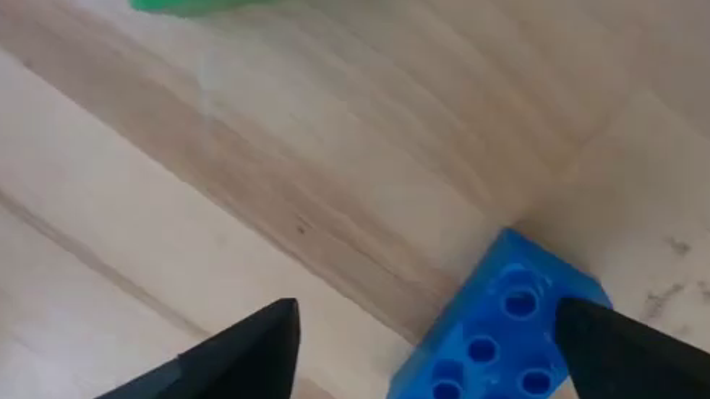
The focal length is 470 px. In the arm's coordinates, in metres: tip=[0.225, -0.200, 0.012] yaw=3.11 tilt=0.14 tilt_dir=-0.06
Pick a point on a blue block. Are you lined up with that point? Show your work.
Blue block: pixel (485, 369)
Spot straight below the gripper: (445, 280)
Gap right in the picture: about 0.011 m
Gap up in the picture: about -0.014 m
Picture right, in the arm's axes = (cos(yaw), sin(yaw)) = (cos(3.11), sin(3.11)) = (-1.000, 0.032)
Picture up, in the arm's axes = (-sin(yaw), cos(yaw)) = (-0.032, -1.000)
Move = gap right * picture right + gap up * picture up = 0.011 * (-1.000, 0.032) + (-0.014) * (-0.032, -1.000) = (-0.011, 0.014) m
Goal = tip + move = (0.225, -0.200) + (-0.011, 0.014) = (0.214, -0.186) m
Distance to move = sqrt((-0.011)^2 + 0.014^2) = 0.018 m
Lined up (within 0.02 m)? 0.018 < 0.02, so yes
